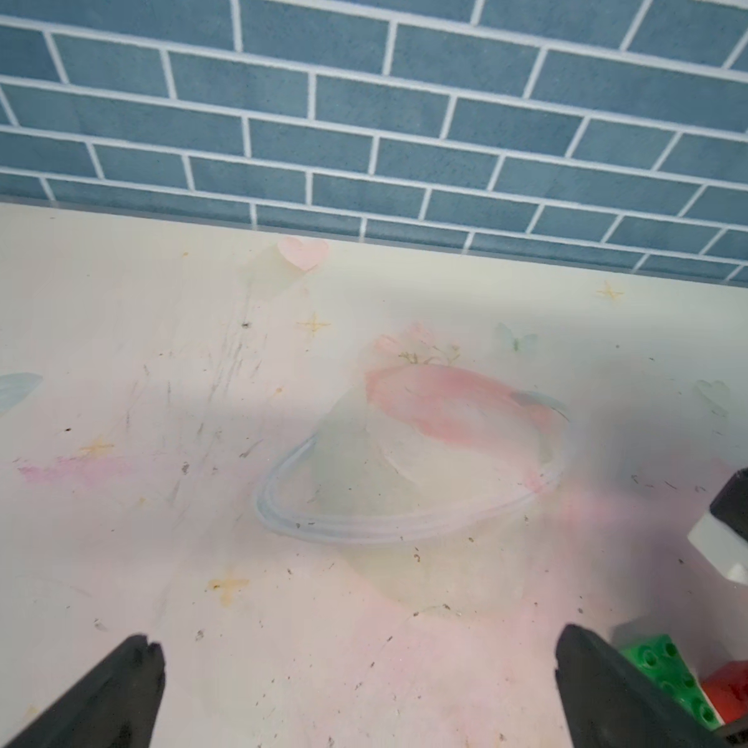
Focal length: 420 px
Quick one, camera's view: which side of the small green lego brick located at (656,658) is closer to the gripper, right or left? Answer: Left
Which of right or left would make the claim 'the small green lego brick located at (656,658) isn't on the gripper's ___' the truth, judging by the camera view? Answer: Left
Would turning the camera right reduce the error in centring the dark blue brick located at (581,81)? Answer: Yes
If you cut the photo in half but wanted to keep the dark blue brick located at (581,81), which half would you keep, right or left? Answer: Right
